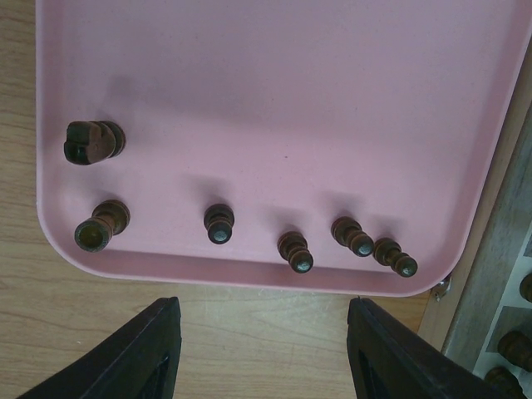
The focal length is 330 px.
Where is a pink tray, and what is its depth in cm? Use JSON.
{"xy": [305, 112], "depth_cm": 16.3}
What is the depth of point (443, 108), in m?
0.172
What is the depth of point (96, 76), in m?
0.146
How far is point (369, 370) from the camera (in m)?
0.079
